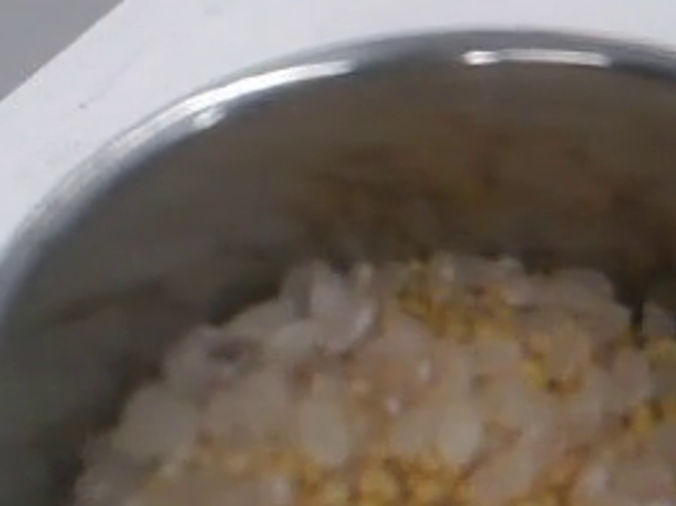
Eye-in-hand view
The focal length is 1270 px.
(1) Estimate how far from the lens point (114, 101) is. Round it. Say it as you would aloud.
Solution: Sixteen inches.
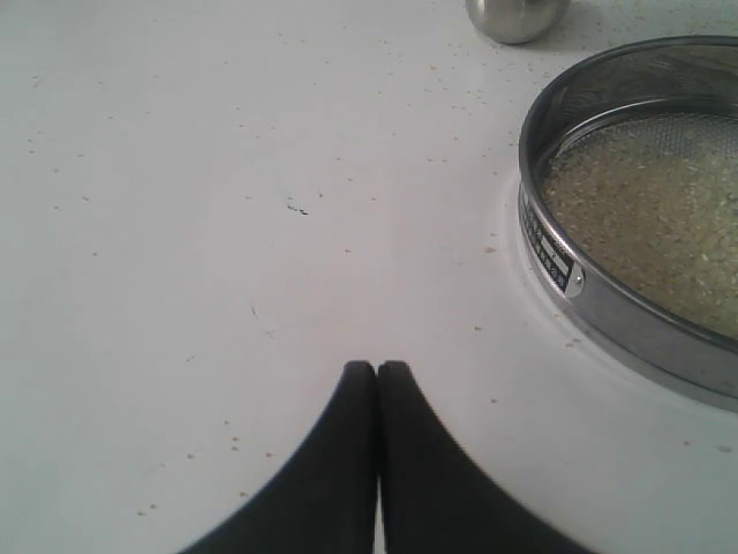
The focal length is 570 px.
(2) Estimate how far from the lens point (572, 236) is. Round it. Say it as you would aloud.
Solution: Eleven inches.
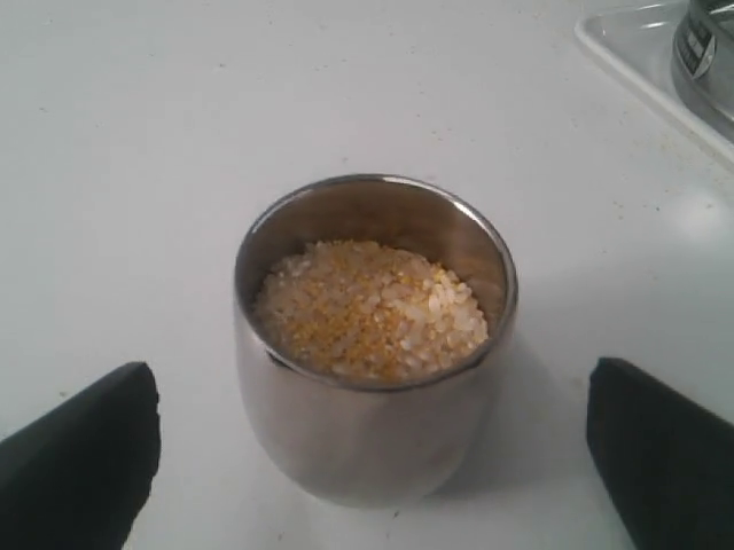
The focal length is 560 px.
(3) Estimate how far from the lens point (530, 257) is. Round it. Say it as you would aloud.
Solution: Nine inches.
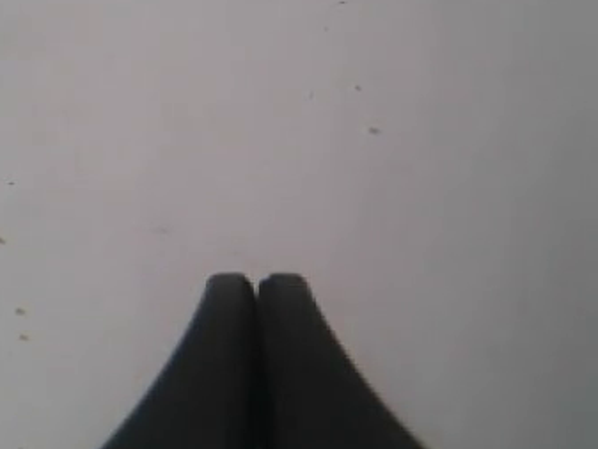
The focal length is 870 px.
(4) Estimate how far from the lens point (479, 439) is. Round it. Say it as you would aloud.
Solution: Eleven inches.
